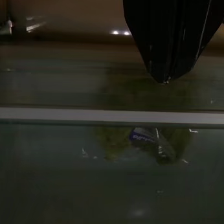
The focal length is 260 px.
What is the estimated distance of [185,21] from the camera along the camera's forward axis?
0.242ft

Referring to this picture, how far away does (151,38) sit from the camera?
0.258 feet

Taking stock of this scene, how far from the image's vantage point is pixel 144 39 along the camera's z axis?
7.9cm

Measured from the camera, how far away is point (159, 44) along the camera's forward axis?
80mm

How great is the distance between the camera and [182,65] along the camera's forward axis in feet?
0.29

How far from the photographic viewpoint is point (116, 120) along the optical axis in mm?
288

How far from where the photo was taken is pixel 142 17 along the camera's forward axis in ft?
0.24

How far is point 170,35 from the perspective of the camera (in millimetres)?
78
